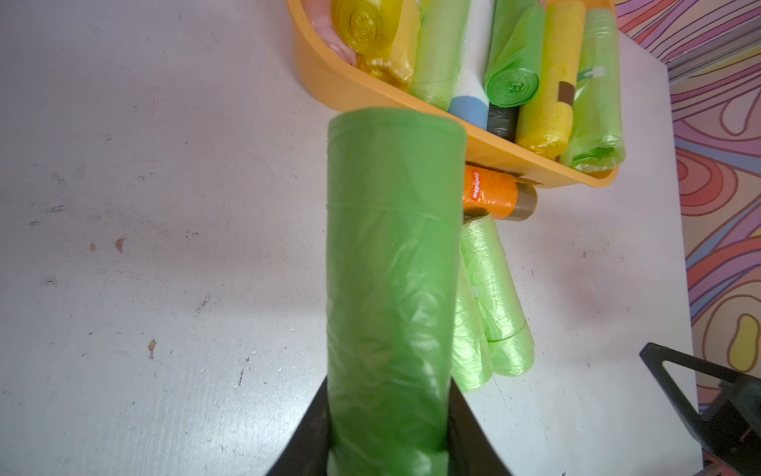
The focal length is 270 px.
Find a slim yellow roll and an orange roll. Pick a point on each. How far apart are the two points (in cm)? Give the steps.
Slim yellow roll: pixel (366, 20), depth: about 16.3 cm
Orange roll: pixel (495, 194), depth: about 24.6 cm
Gap in the image plane: about 14.5 cm
Depth gap = 24.6 - 16.3 = 8.3 cm
Total distance = sqrt(gap in the image plane^2 + depth gap^2) = sqrt(14.5^2 + 8.3^2) = 16.7 cm
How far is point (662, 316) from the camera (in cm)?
43.7
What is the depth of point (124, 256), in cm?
16.4
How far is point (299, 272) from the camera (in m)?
0.207
